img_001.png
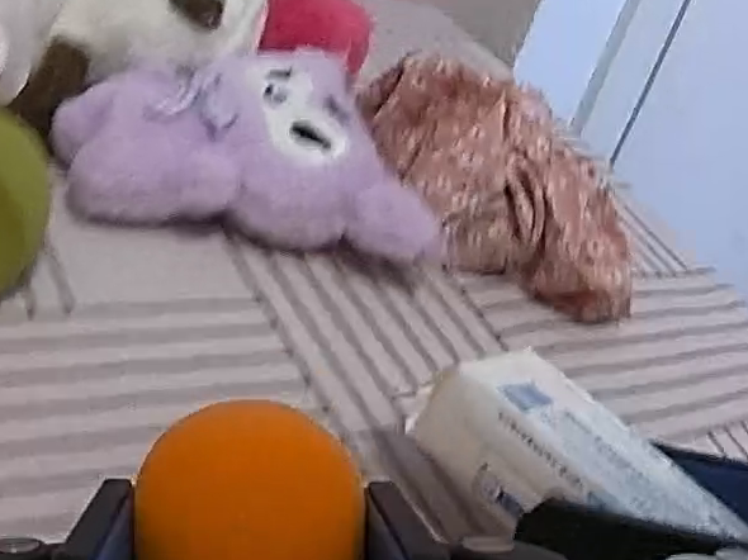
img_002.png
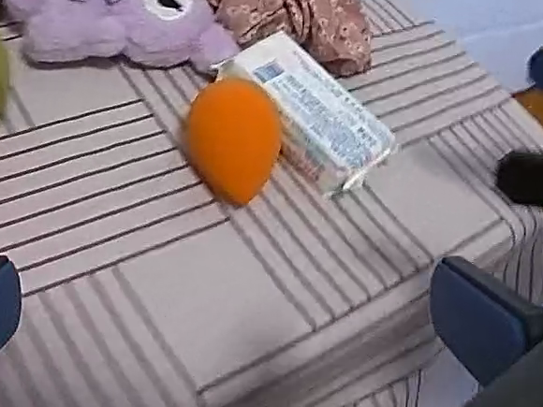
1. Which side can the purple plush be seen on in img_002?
left
